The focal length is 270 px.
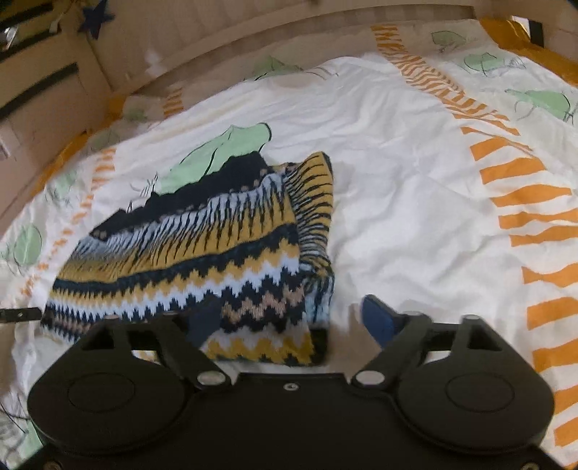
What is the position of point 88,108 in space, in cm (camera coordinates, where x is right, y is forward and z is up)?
(-103.8, 96.1, 65.4)

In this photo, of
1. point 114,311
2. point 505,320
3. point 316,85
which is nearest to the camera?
point 505,320

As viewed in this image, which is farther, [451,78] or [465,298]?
[451,78]

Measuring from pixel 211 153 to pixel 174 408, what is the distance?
1.533ft

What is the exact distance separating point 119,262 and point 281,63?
0.790 metres

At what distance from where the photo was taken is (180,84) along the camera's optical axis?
102.5 centimetres

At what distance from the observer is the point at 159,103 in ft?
2.988

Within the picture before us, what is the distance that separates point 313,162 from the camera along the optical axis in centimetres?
25.4

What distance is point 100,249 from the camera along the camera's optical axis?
318 mm

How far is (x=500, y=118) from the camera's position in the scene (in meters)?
0.237

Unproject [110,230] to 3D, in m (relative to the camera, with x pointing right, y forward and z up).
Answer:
(-0.284, 0.350, 0.010)

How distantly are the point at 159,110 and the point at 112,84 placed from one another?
0.597 metres

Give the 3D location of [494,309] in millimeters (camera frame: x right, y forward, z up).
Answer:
(125, 128, -45)

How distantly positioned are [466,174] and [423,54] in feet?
2.097

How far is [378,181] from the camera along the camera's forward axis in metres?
0.236

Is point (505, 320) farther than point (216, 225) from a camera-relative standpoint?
No

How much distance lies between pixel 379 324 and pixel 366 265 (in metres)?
0.083

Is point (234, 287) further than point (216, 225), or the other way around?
point (216, 225)

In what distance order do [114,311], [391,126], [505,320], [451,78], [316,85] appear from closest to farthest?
[505,320] → [114,311] → [391,126] → [451,78] → [316,85]

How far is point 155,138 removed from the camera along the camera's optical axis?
1.957 feet

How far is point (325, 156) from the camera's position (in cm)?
25.8

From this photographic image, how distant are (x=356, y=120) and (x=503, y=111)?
0.728 feet

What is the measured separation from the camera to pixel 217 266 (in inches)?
8.30
